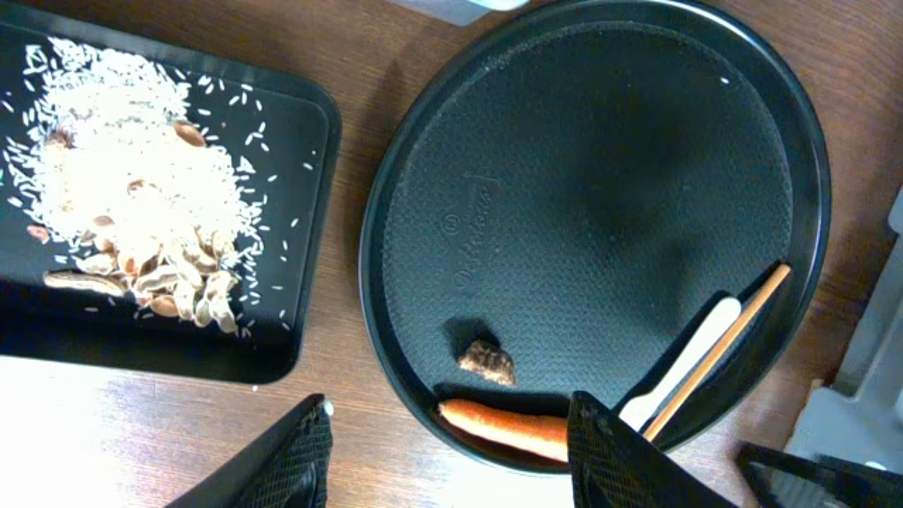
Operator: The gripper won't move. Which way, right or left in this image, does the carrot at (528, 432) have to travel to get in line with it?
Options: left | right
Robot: left
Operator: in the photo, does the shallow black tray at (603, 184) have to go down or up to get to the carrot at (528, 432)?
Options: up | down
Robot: down
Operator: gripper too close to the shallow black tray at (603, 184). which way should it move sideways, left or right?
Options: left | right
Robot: left
